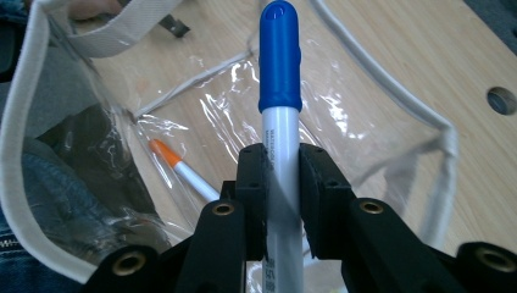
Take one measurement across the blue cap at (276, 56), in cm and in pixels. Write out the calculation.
Real size ≈ 2.1 cm
Opposite edges: (259, 56), (300, 56)
Size in the image = 300 − 259 = 41 px
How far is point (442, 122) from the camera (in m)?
0.138
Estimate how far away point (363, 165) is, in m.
0.351
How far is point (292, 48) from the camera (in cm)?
12.9
